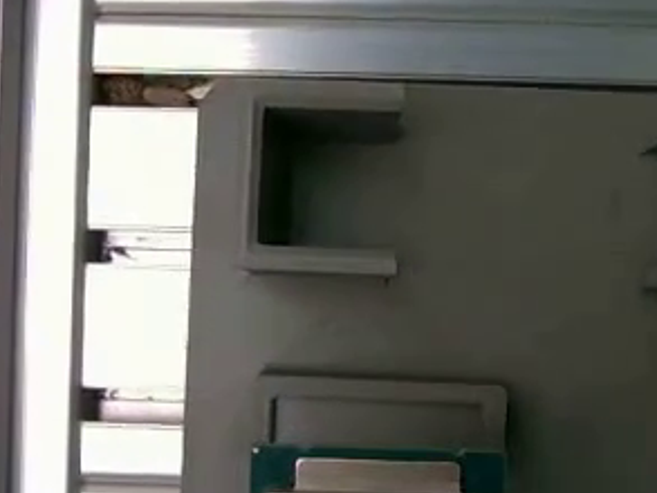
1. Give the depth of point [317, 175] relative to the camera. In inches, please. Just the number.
8.6
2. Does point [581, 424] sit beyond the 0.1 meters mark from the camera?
yes
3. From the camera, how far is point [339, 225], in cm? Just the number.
21.7
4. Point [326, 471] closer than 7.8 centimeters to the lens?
no
